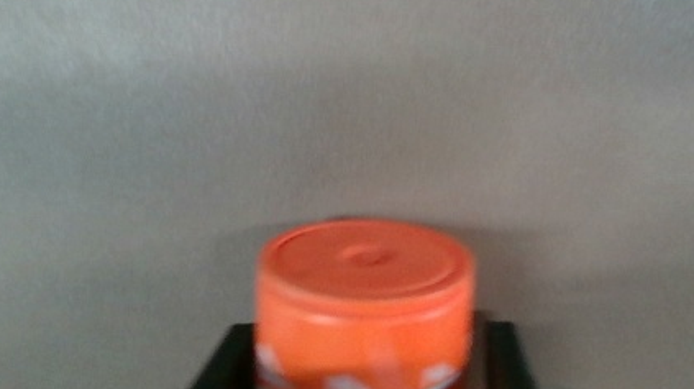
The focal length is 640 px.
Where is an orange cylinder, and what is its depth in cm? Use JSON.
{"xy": [363, 299], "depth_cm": 11.9}
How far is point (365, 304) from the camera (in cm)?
11.9
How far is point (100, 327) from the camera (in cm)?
16.4
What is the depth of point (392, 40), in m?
0.147
